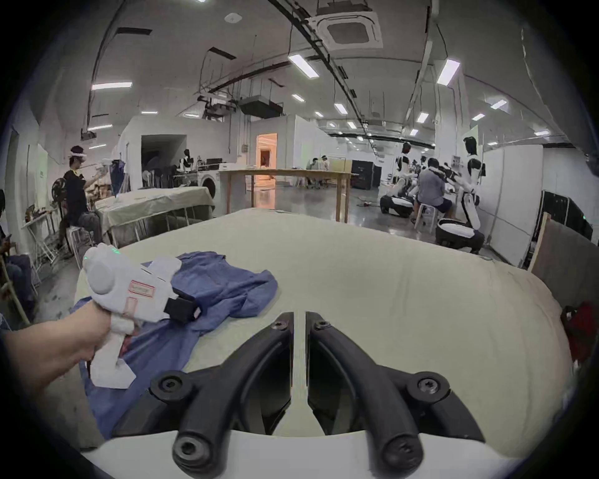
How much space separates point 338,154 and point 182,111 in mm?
7050

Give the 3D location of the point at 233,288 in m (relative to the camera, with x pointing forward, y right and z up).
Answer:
(0.371, -0.148, -0.110)

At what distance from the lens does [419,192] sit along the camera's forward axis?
2.379 metres

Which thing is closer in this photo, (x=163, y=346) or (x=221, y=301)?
(x=163, y=346)

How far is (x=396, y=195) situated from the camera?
3.228m

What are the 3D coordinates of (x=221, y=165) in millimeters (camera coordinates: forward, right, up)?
(2260, -1120, 1076)

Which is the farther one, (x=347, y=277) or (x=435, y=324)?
(x=347, y=277)

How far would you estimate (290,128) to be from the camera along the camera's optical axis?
6.161 meters

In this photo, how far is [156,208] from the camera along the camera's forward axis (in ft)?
4.062

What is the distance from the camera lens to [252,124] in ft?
22.264

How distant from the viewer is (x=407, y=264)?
55.0 centimetres

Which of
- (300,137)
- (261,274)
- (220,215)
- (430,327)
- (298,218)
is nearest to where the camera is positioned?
(430,327)

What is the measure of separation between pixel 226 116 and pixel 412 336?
29.942 ft

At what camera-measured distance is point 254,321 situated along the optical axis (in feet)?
1.022

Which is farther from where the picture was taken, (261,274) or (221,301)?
(261,274)

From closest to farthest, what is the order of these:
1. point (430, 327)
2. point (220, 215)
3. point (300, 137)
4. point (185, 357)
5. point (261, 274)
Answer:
point (185, 357) < point (430, 327) < point (261, 274) < point (220, 215) < point (300, 137)

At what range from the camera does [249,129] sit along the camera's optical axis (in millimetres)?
6914

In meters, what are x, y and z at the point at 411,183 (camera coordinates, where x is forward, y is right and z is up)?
(2.983, 2.234, 1.122)

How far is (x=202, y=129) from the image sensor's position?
5697 mm

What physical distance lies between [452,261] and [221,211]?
2680 mm

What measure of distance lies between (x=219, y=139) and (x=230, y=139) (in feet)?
1.604

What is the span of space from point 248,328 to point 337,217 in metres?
1.632

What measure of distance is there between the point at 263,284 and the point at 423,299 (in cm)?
41.3
